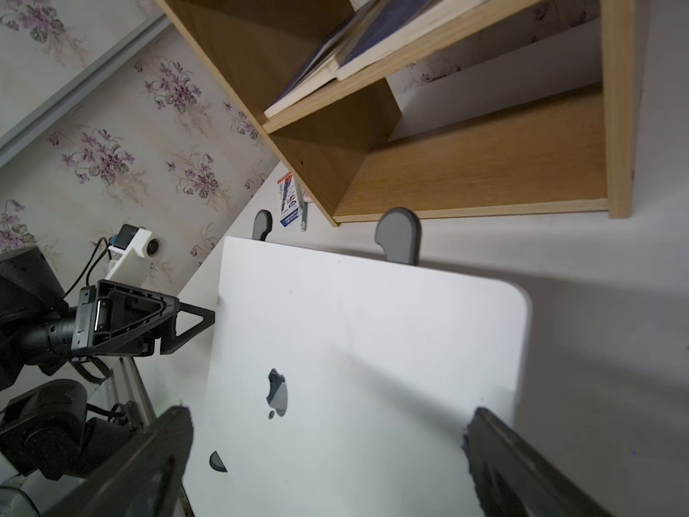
what depth is the laptop lid @ (375,322) at
Use centimetres. Answer in JSON.
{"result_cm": 15.3}
How far is the spot at (448,480) from where the picture was taken (centimetres)? Answer in JSON.
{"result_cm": 11.9}
80 cm — is the spot at (407,140) closer than that to the camera? Answer in JSON.
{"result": true}
If I'm looking through this camera, how far away is the spot at (637,461) (centimetres)? Answer in JSON.
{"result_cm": 15.9}
How much distance separates the camera from the spot at (131,71) (centimetres)? Answer in JSON.
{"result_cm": 59.8}
Looking at this photo, would you say the spot at (48,141) is nearer to the camera than the spot at (2,282)? Answer in JSON.
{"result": false}
